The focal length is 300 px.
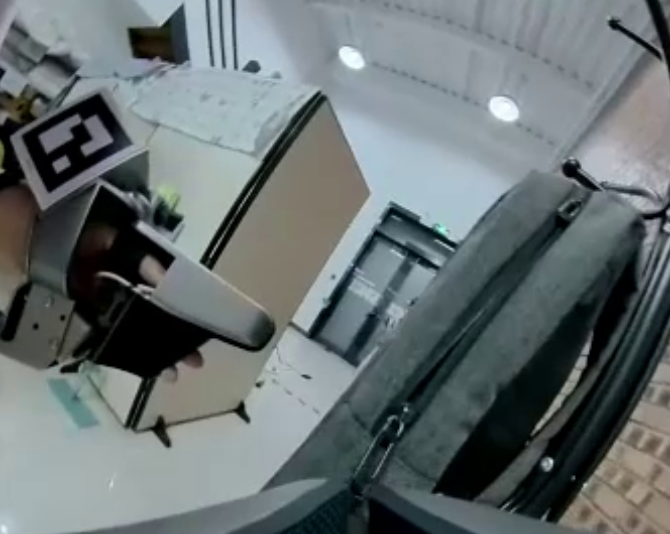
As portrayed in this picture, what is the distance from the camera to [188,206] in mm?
1314

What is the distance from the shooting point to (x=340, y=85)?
19.529 feet

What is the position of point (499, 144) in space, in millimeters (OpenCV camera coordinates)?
(2765, -2245, 4853)

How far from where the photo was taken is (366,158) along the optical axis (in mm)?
5526

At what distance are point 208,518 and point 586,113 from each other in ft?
17.88

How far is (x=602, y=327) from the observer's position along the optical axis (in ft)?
0.56

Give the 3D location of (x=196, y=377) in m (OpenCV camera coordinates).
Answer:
(-0.733, 0.549, 1.459)

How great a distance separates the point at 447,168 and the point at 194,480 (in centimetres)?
540.5

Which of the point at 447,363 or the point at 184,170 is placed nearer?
the point at 447,363

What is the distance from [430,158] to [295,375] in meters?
4.23

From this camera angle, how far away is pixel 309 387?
3110 mm

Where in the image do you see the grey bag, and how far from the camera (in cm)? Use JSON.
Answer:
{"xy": [515, 301], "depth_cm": 13.3}

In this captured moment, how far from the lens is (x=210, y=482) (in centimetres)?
119.6

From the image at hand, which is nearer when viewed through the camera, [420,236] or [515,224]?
[515,224]

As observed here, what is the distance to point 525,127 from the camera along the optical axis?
4653 millimetres

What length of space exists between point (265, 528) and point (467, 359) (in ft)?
0.35

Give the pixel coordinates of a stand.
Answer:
[656, 289]

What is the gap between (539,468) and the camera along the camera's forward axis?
0.18 m

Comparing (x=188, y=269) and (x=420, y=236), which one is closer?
(x=188, y=269)
